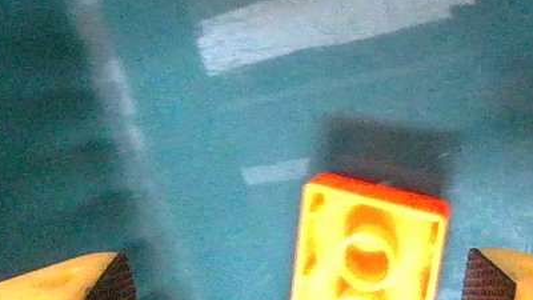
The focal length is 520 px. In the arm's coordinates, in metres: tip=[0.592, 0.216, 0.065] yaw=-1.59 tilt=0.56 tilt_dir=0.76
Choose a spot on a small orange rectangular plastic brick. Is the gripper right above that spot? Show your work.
Small orange rectangular plastic brick: at (364, 284)
Spot straight below the gripper: (348, 225)
Offset right in the image ≈ 0.004 m
Offset up in the image ≈ -0.013 m
Image right, in the arm's axes = (cos(yaw), sin(yaw)) = (cos(-1.59), sin(-1.59)) = (-0.019, -1.000)
Image up, in the arm's axes = (-sin(yaw), cos(yaw)) = (1.000, -0.019)
Move = offset right × image right + offset up × image up = 0.004 × (-0.019, -1.000) + (-0.013) × (1.000, -0.019) = (-0.013, -0.004) m
Goal = tip + move = (0.592, 0.216) + (-0.013, -0.004) = (0.579, 0.212) m
Length of the move = √((-0.013)² + (-0.004)²) = 0.014 m
Lined up (within 0.02 m)? 0.014 < 0.02, so yes
